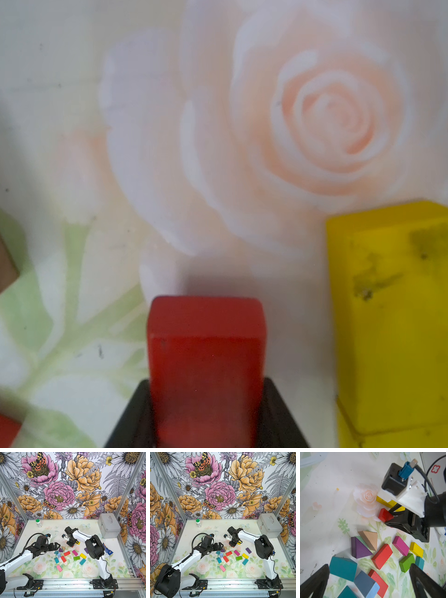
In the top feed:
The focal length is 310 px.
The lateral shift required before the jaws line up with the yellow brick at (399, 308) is 5.1cm to the right.
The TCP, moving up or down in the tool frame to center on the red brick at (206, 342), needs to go 2.8cm up.
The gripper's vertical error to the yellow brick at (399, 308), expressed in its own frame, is 3.0cm up.
